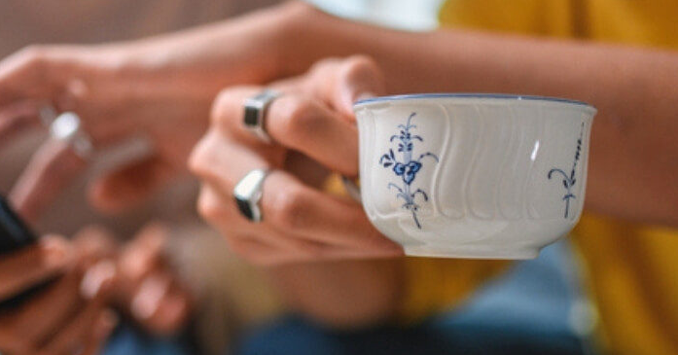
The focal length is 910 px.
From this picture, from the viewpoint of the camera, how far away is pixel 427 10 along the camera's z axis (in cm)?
220

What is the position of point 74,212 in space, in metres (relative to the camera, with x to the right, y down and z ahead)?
(-0.25, 0.03, 0.84)

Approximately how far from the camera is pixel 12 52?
602 millimetres

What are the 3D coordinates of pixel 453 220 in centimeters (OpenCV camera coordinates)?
(5, 2, 39)

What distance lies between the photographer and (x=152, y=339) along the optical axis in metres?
0.84

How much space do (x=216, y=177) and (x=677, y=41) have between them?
43cm

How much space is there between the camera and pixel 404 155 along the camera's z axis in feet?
1.27

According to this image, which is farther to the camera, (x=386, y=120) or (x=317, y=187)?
(x=317, y=187)

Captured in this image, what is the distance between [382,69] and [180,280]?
408 millimetres

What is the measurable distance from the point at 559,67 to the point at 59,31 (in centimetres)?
40

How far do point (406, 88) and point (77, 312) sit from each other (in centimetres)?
33

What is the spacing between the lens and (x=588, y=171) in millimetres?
492

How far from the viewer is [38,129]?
0.66m

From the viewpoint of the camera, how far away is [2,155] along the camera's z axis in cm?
66

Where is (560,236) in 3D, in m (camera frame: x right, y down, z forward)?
(0.10, 0.03, 0.41)

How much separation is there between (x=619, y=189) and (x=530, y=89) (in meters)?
0.07

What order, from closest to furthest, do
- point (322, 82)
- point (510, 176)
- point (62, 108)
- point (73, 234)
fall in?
point (510, 176) → point (322, 82) → point (62, 108) → point (73, 234)

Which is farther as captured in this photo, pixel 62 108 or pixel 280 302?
pixel 280 302

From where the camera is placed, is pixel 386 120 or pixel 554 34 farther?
pixel 554 34

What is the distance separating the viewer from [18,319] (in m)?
0.65

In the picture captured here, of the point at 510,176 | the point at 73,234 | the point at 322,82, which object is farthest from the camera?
the point at 73,234

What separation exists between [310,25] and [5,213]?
231mm

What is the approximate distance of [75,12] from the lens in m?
0.73
